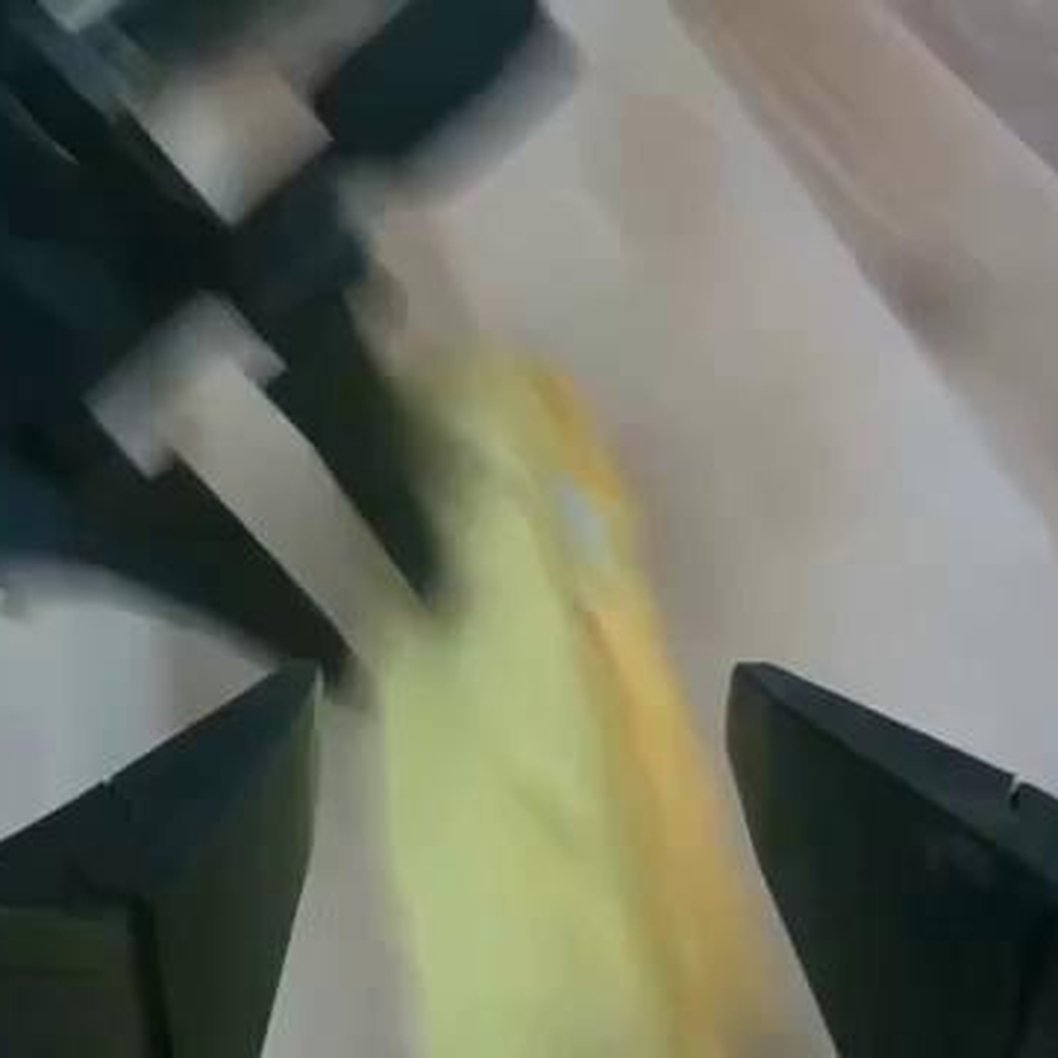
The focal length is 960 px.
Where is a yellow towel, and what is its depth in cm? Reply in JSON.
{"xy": [565, 883], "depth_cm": 16.6}
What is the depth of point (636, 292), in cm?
22.9
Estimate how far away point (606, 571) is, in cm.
19.2
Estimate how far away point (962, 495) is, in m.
0.17
